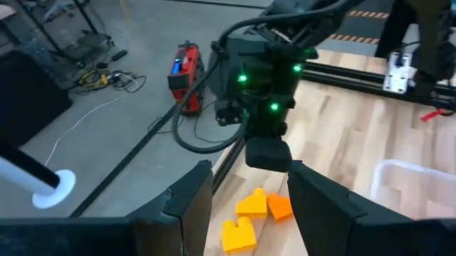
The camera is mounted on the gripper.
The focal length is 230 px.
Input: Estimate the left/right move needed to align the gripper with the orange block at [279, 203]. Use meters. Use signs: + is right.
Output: 0.091
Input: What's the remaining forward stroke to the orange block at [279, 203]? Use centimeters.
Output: 29.8
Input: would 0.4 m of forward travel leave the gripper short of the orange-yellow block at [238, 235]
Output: No
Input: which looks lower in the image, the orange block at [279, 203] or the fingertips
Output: The orange block at [279, 203]
